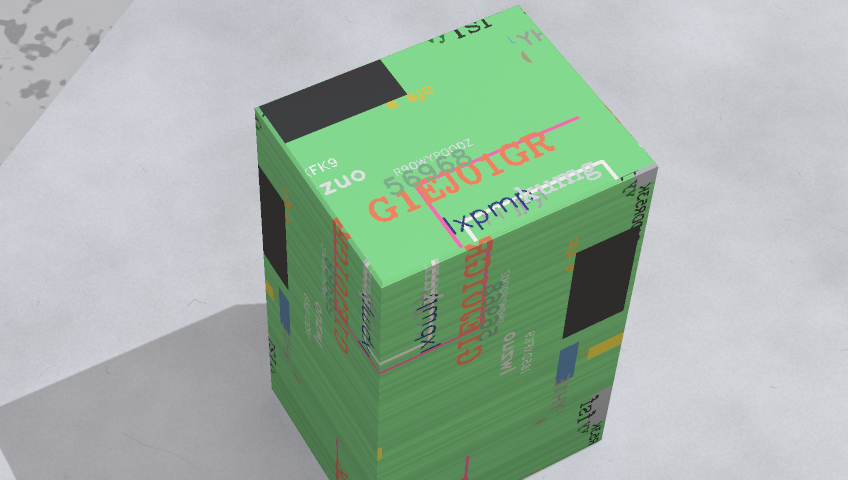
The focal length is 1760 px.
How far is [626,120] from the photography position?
22.91 inches

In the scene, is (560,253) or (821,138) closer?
(560,253)

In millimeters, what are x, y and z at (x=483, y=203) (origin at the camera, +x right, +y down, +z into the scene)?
(14, -8, 400)

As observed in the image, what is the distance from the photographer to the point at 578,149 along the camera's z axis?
41.1 centimetres

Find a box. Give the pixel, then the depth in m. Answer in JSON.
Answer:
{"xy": [449, 257], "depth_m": 0.391}

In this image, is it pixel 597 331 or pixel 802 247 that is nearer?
pixel 597 331

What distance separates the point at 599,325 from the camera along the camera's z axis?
45.2cm

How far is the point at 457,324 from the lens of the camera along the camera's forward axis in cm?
41.3

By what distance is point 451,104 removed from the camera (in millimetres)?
419

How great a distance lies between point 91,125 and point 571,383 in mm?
196

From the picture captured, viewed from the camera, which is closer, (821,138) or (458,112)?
(458,112)

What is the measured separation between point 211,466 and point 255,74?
0.153 m

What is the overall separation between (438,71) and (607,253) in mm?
60

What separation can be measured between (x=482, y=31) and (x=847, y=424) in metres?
0.168

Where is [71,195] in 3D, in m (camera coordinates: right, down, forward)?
(-0.111, -0.014, 0.554)

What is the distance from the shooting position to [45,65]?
1.936 ft

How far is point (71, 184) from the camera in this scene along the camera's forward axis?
55.7 centimetres

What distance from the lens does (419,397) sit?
42.9 centimetres
